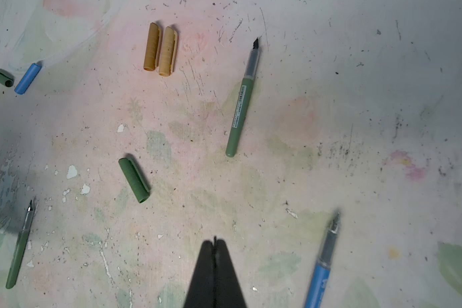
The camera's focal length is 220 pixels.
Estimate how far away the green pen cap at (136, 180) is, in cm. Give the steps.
Actual span ≈ 5.6 cm
Opposite edges: (124, 157), (146, 199)
Span in pixels = sqrt((146 - 124)^2 + (199 - 157)^2) = 47 px
Distance from the camera = focal length * actual span / span in pixels = 220 * 5.6 / 47 = 26.2 cm
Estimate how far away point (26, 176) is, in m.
0.357
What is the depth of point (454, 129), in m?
0.185
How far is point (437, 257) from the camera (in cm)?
17.8
